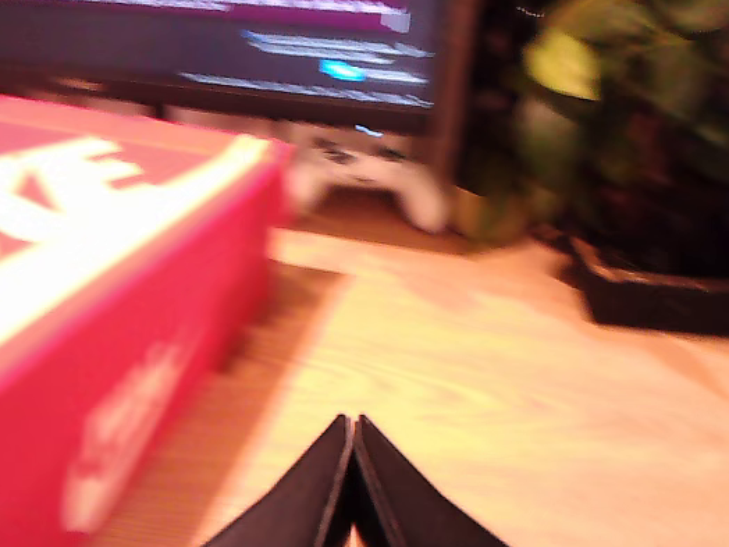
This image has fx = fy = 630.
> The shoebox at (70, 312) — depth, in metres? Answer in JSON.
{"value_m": 0.219}
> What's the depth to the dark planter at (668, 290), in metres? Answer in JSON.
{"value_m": 0.415}
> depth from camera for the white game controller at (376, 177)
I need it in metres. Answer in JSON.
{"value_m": 0.575}
